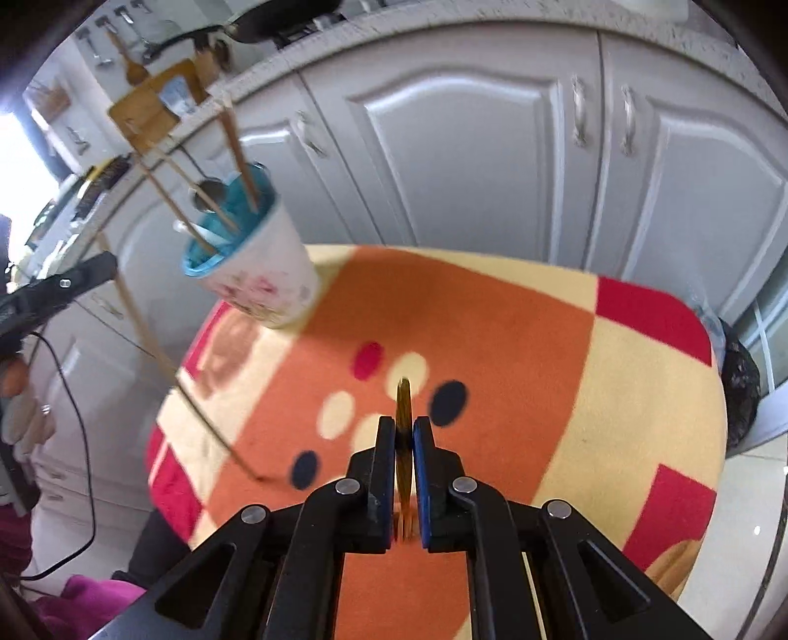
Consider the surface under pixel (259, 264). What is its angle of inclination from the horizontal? 83 deg
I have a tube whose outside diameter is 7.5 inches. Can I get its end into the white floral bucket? no
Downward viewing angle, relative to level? 52 deg
